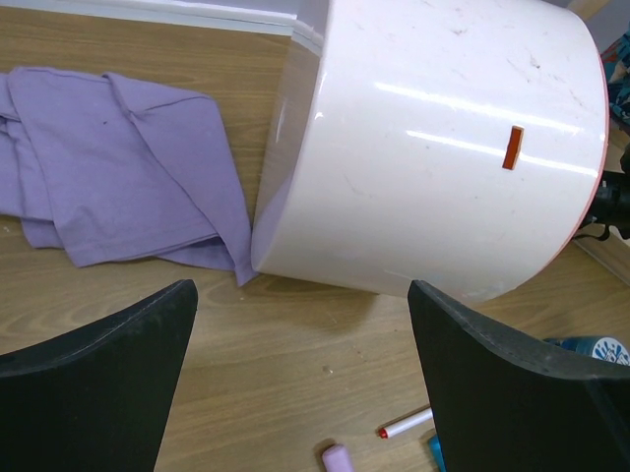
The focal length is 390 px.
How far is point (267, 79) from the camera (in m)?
0.453
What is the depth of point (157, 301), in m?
0.117
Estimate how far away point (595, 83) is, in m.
0.217
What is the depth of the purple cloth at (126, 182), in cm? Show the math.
Physical size ≈ 16.8 cm
Edge pixels: (118, 260), (137, 81)
Apparent size = sqrt((137 - 118)^2 + (260 - 81)^2) = 180 px
Depth = focal length * physical size / apparent size = 390 * 16.8 / 180 = 36.4 cm
